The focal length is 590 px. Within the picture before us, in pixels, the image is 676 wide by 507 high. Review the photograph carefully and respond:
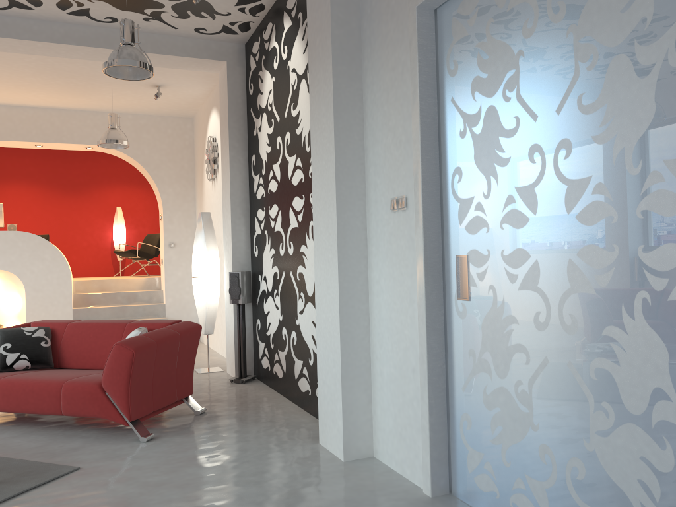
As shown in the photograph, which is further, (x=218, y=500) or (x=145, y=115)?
(x=145, y=115)

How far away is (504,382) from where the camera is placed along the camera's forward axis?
8.41ft

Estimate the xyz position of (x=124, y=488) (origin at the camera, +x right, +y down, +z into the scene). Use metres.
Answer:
(-1.16, 1.27, 3.17)

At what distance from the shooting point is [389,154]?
3.29 metres

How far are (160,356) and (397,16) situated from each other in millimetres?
2843

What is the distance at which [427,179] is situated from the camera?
9.72ft

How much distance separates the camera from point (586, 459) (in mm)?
2144

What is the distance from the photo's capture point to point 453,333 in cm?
291

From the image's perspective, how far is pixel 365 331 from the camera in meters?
3.56

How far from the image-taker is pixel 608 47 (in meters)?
2.01

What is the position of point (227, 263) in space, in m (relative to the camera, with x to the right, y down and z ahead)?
(-1.19, 0.10, 6.28)

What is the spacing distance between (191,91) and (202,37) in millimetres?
1938

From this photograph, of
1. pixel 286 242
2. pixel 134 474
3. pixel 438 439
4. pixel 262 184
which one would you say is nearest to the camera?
pixel 438 439

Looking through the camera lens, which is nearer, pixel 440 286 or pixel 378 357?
pixel 440 286

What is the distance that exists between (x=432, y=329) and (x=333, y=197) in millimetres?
1051

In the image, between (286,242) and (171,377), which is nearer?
(171,377)

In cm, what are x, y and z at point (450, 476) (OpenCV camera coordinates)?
(58, 114, 300)

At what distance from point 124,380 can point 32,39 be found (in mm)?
3437

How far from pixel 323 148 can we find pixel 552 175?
171cm

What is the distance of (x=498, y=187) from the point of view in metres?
2.57

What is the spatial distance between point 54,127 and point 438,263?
738 centimetres

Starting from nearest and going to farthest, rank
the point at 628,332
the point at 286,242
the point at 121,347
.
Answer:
the point at 628,332 < the point at 121,347 < the point at 286,242

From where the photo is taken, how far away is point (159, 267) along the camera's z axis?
38.9 feet
